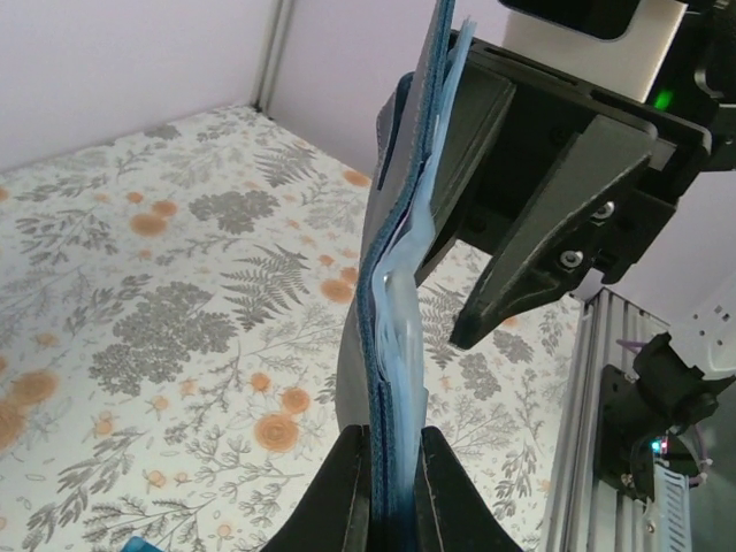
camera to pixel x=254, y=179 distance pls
74.6 centimeters

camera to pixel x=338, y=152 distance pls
95.9 centimeters

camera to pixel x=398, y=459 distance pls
6.9 centimeters

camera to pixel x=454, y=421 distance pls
53.9 centimeters

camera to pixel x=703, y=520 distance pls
55.1 centimeters

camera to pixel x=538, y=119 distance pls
15.8 centimeters

